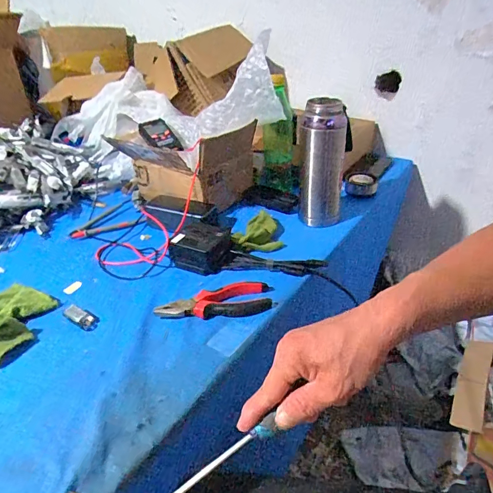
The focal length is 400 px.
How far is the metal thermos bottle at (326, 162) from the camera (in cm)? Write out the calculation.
Opposite edges: (323, 97), (323, 226)
True size across the line of sight ≈ 23.1 cm
Size in pixels = 226 − 97 = 129 px
Depth = focal length × true size ÷ size in pixels = 400 × 23.1 ÷ 129 = 71.6 cm
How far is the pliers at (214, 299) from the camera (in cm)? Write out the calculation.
Opposite edges: (153, 310), (272, 300)
True size across the line of sight ≈ 16.6 cm
Size in pixels = √((272 − 153)² + (310 − 300)²) = 119 px
Depth = focal length × true size ÷ size in pixels = 400 × 16.6 ÷ 119 = 55.8 cm
